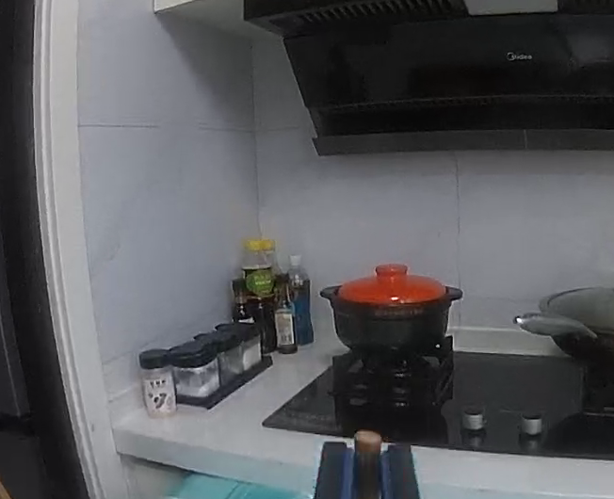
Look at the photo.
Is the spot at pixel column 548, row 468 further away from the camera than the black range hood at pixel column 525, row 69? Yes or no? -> No
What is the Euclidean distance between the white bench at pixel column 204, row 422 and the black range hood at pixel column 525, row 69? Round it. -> Around 82 cm, point to point.
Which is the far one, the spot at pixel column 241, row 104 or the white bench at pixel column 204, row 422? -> My answer is the spot at pixel column 241, row 104.
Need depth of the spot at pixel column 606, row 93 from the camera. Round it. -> 91 cm from the camera.
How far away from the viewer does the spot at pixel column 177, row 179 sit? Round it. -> 110 cm or so.
